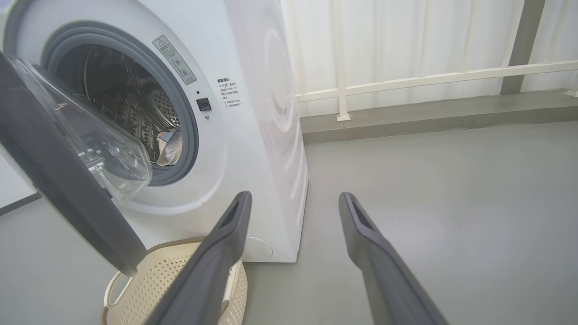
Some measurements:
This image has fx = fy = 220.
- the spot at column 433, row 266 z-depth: 56 centimetres
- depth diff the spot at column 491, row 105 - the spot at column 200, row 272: 103 centimetres
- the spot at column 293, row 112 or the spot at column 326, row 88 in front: the spot at column 293, row 112
